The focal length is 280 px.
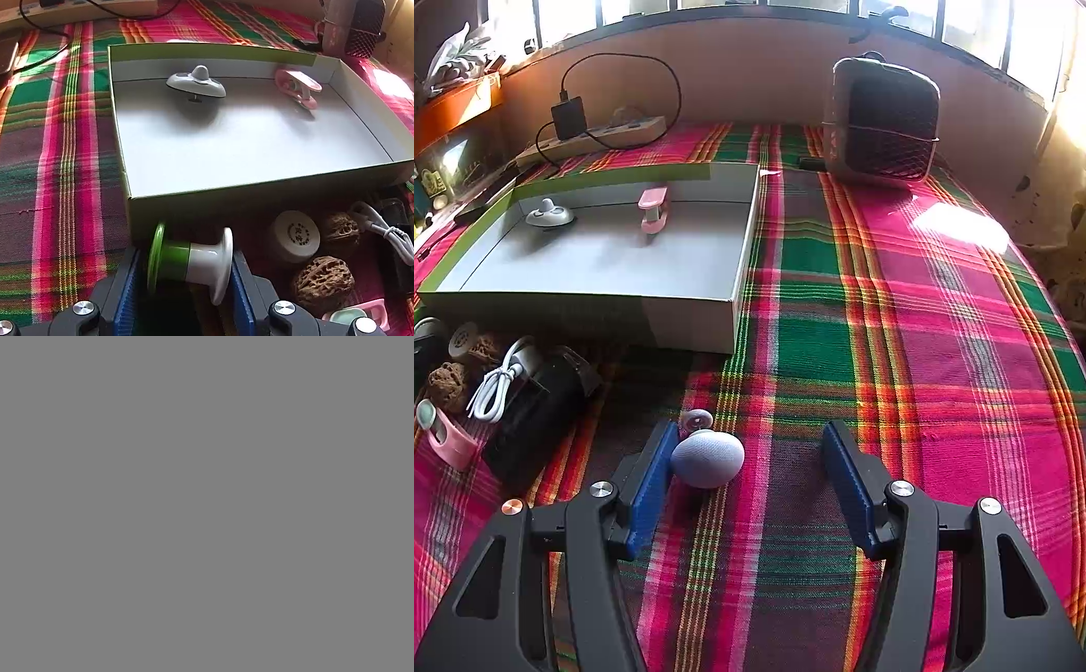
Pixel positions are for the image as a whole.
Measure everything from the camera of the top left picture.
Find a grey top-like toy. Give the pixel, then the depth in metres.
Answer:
(196,83), 0.191 metres

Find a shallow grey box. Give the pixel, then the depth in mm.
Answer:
(272, 190), 129 mm

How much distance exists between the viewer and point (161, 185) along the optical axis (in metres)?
0.15

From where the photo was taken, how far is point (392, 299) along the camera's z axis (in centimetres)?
12.9

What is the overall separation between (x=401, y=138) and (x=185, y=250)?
222mm

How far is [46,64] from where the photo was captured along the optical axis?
0.23 m

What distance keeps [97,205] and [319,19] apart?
651mm

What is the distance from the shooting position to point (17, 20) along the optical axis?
27.0 centimetres

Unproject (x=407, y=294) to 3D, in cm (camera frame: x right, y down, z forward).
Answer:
(12.1, 7.1, 11.8)

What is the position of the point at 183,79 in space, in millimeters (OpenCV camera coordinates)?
(-16, -64, 192)

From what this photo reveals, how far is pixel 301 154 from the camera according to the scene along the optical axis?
19.5cm

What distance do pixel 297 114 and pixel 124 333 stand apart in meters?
0.21

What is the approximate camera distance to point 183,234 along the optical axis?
5.26 inches

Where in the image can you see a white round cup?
[294,241]

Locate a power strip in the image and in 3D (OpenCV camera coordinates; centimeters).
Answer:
(74, 6), at (-17.4, -22.6, 29.8)

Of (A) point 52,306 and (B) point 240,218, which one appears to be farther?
(B) point 240,218

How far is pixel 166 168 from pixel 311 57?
0.648ft

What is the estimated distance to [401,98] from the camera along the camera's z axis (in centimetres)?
35.1

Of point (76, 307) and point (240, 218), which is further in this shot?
point (240, 218)

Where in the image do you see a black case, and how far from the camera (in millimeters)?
(401,265), 127 millimeters

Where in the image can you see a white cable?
(389, 229)

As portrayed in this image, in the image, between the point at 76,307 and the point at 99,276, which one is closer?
the point at 76,307

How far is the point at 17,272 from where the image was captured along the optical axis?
104 mm
